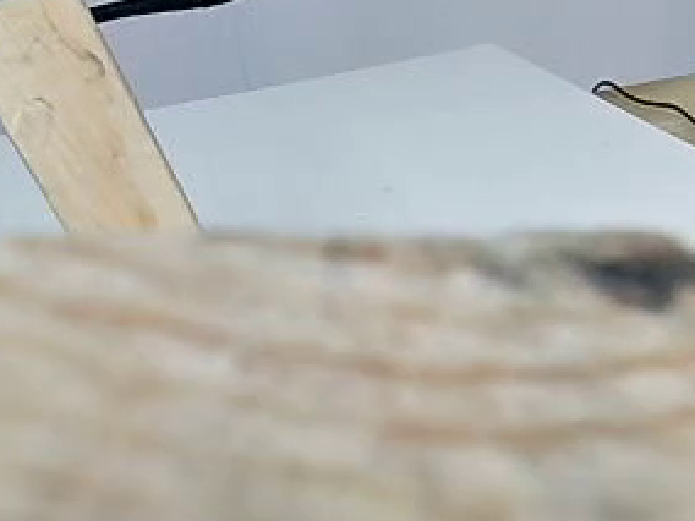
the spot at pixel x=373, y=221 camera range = 0.638 m
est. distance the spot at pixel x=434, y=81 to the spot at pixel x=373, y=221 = 0.437 m
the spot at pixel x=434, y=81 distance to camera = 1.013 m
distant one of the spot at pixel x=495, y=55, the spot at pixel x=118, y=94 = the spot at pixel x=495, y=55
